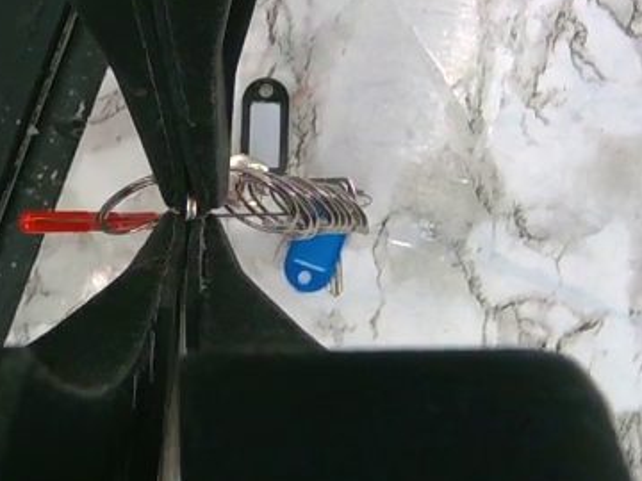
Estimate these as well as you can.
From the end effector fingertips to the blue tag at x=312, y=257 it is 0.17 m.
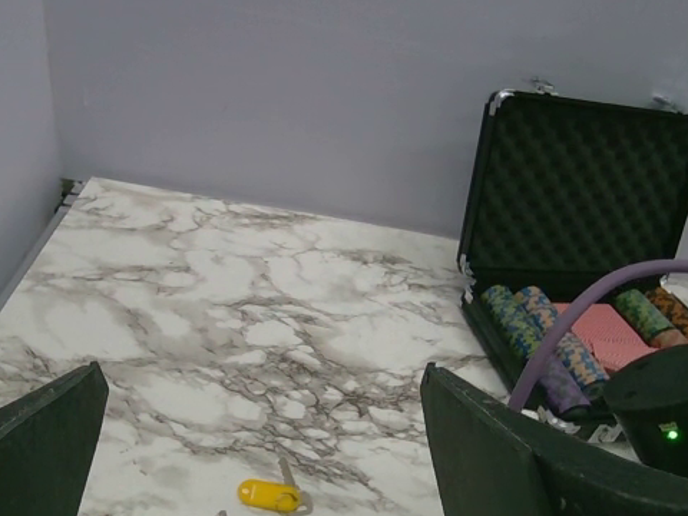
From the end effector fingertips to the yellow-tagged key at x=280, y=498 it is 0.31 m.
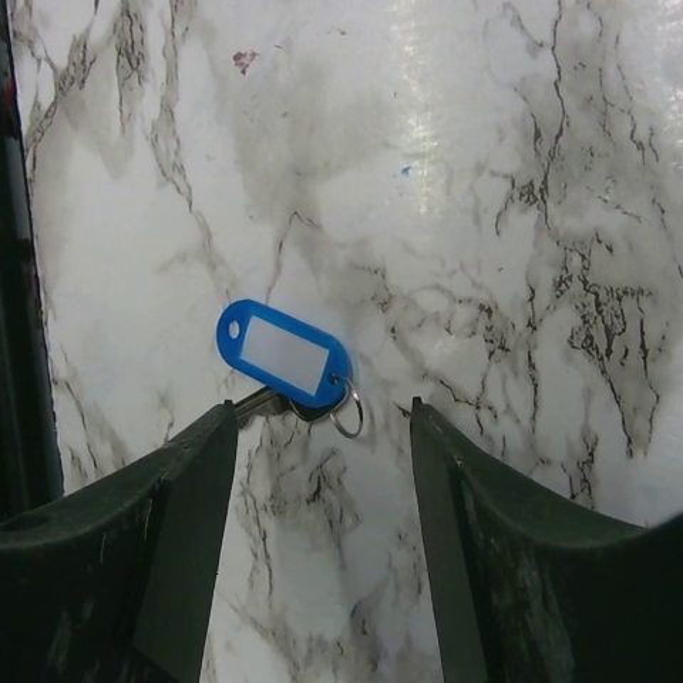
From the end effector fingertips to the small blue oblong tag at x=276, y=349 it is 0.03 m.
